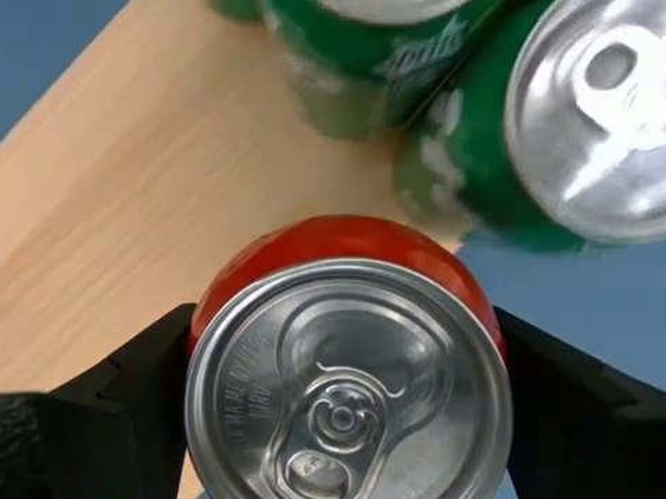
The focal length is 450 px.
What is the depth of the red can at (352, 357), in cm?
8.1
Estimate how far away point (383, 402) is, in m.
0.08
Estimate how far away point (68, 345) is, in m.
0.22
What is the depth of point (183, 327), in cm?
8.9
